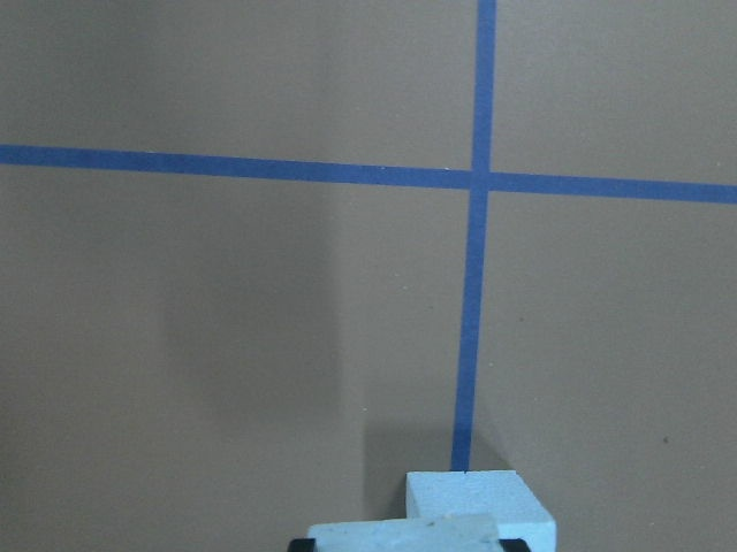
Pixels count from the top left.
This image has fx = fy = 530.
At which pixel can you see the resting block, and how far away, in millimetres? Answer: (491, 505), 237mm
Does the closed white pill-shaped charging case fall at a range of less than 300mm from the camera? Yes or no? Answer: Not in view.
Estimate how far from the lens the spot at pixel (493, 338) is. Report lengths in millimetres. Roughly is fine. Answer: 268mm.
